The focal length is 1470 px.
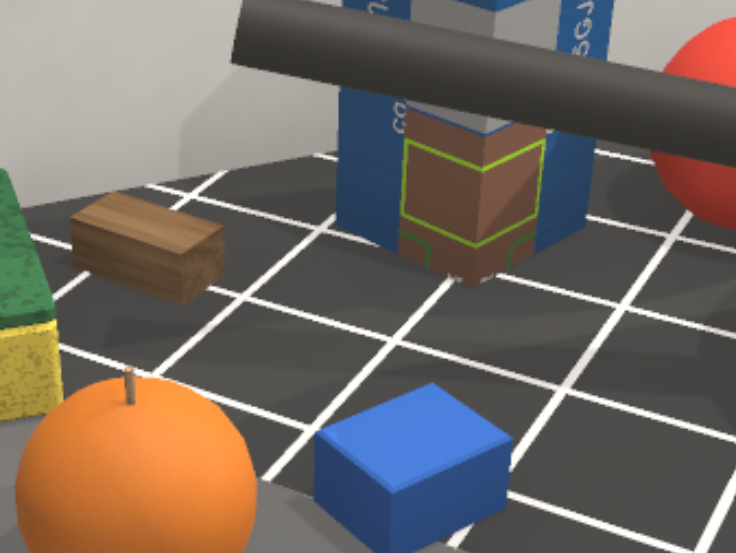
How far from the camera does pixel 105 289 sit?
0.52 m

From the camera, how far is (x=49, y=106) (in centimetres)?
55.3

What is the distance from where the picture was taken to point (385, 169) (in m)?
0.53

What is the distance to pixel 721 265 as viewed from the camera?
545mm

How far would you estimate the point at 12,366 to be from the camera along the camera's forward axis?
433 mm

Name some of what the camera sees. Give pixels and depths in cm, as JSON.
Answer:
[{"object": "block", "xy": [411, 471], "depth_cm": 38.9}]
